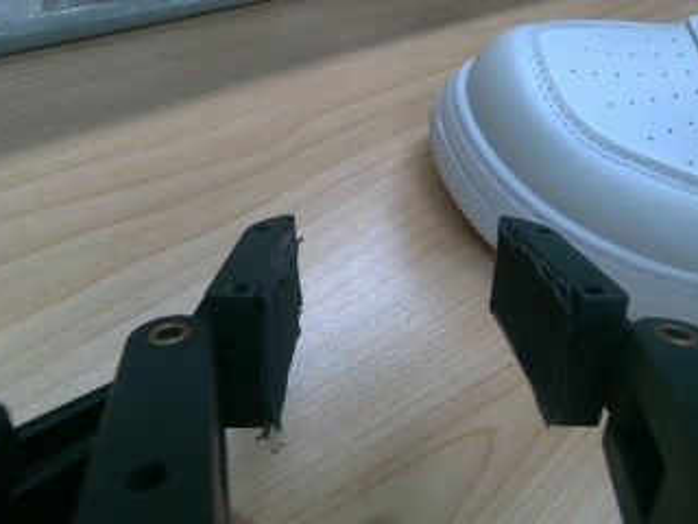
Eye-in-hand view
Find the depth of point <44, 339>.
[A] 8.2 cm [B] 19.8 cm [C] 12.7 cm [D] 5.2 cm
[C] 12.7 cm
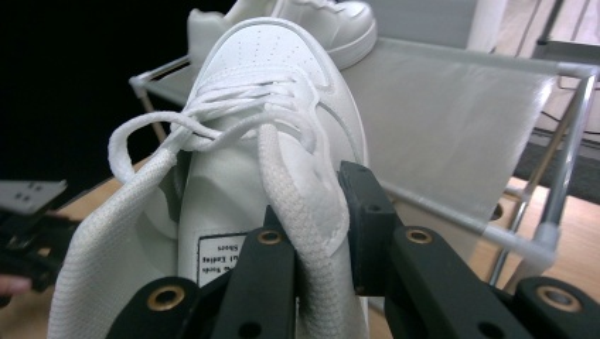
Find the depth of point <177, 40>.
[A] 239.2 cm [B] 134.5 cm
[B] 134.5 cm
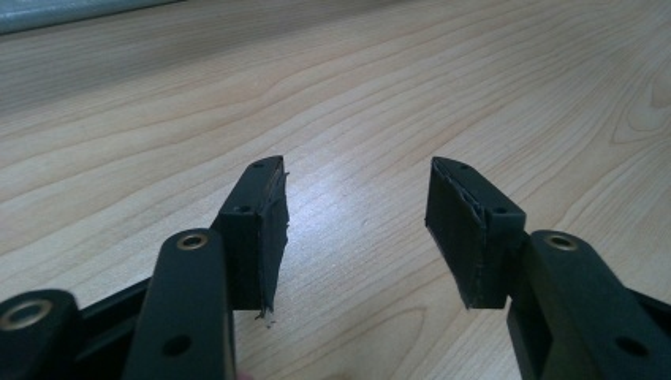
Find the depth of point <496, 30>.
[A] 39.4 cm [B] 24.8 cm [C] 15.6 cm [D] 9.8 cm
[B] 24.8 cm
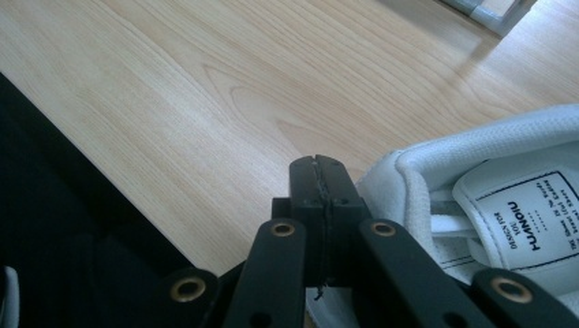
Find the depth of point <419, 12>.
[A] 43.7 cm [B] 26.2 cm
[B] 26.2 cm
